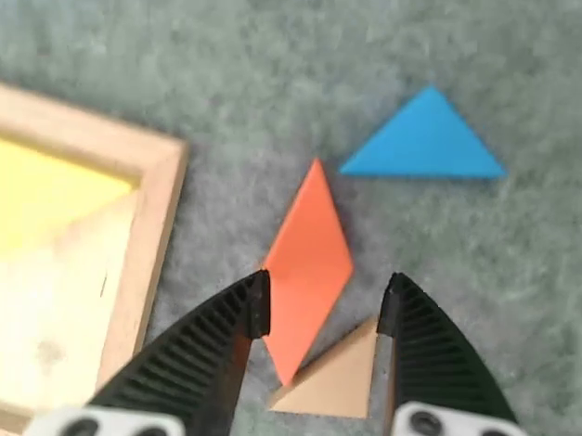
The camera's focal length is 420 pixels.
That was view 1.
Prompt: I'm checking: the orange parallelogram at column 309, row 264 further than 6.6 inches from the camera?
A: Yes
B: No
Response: B

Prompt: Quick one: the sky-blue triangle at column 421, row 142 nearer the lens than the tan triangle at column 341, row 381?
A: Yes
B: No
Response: A

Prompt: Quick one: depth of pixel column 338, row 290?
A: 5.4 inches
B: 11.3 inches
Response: A

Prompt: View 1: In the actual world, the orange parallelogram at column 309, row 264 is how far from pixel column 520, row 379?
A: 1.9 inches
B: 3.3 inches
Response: B

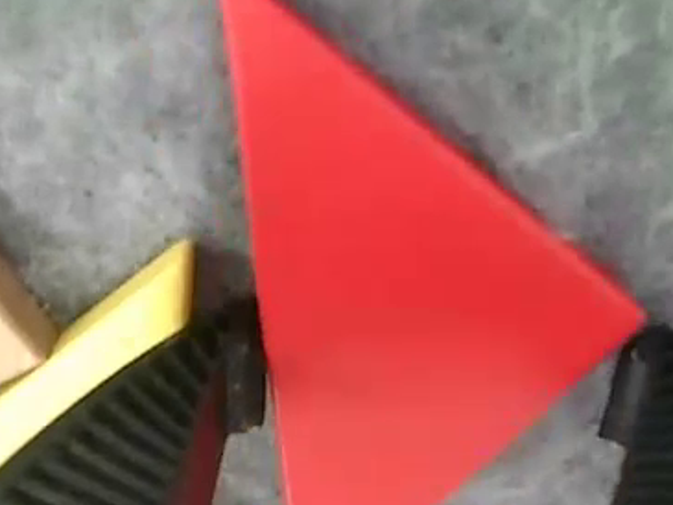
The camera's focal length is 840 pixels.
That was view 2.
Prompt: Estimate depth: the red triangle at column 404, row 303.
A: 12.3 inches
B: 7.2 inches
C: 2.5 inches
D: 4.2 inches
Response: D

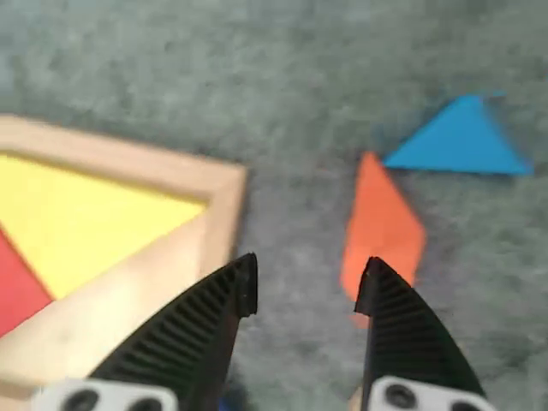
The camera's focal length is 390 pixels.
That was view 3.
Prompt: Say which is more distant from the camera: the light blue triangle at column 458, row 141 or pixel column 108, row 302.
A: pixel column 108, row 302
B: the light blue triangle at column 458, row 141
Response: A

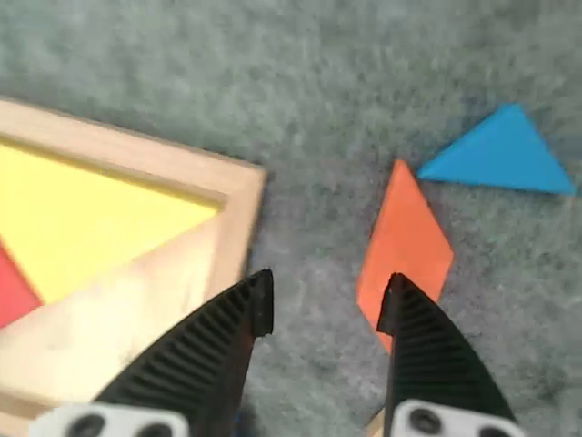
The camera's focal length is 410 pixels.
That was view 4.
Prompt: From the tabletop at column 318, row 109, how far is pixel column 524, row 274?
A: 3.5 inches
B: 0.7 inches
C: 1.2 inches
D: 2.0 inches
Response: A

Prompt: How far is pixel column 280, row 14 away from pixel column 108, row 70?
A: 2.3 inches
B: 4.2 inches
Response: A

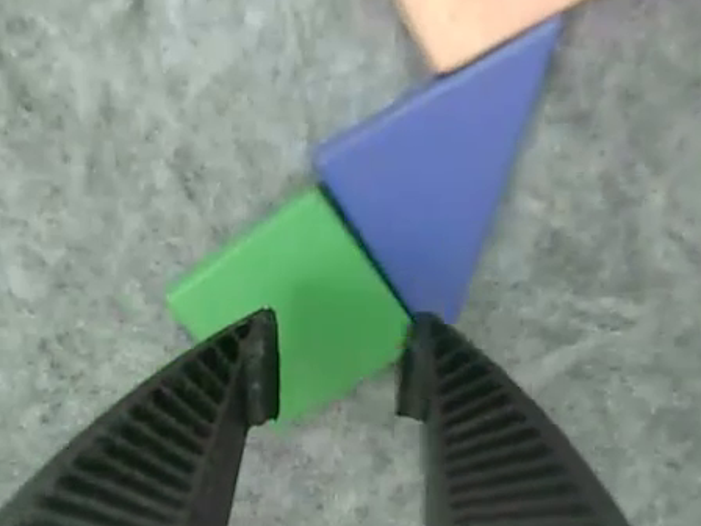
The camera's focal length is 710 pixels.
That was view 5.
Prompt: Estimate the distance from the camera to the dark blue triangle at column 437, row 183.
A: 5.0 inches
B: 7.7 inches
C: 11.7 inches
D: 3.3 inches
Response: A

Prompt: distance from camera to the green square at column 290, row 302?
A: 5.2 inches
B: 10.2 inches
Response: A

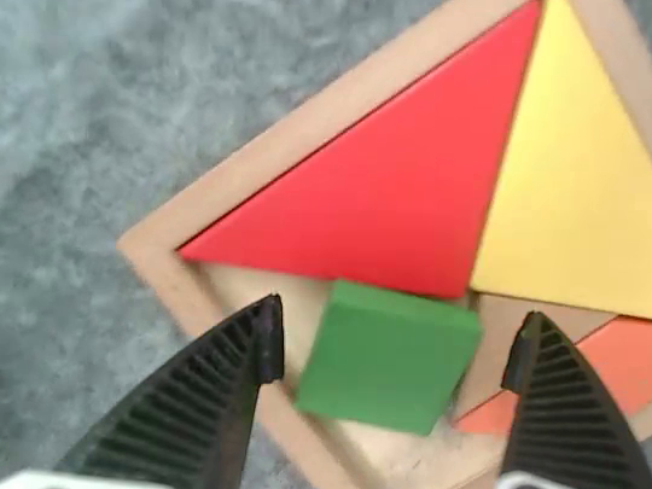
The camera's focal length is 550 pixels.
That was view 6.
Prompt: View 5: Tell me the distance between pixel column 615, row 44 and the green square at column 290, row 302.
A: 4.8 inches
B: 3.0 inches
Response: B

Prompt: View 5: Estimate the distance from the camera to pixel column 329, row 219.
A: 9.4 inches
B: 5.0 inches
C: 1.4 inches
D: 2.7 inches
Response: B

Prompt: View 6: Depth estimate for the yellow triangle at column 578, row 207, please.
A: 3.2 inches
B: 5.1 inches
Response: B

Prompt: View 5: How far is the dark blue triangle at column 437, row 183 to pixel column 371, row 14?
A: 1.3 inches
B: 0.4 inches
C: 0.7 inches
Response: A

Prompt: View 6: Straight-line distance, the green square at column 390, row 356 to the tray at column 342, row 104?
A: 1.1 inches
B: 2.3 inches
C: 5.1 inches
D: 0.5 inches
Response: B

